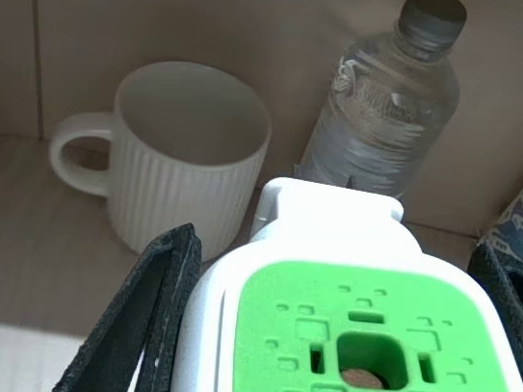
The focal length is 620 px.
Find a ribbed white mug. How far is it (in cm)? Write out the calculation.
Location: (186, 128)
Endpoints: (110, 218), (244, 84)
Size in pixels = √((244 - 110)² + (218 - 84)²) = 190 px
Physical size ≈ 11.6 cm
Distance from the camera = focal length × physical size / size in pixels = 620 × 11.6 / 190 = 37.9 cm
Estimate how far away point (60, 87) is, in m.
0.396
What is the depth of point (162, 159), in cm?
33.0
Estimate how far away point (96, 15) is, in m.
0.357
